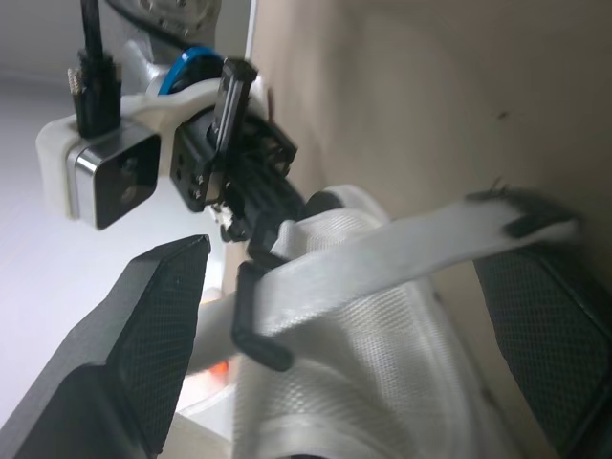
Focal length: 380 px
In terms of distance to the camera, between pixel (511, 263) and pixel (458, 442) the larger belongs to pixel (458, 442).
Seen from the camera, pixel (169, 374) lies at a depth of 0.07 metres.
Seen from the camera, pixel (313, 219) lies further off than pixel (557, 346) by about 0.09 metres.
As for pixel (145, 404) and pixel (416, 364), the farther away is pixel (416, 364).
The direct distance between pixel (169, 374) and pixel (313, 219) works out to 0.10 metres.
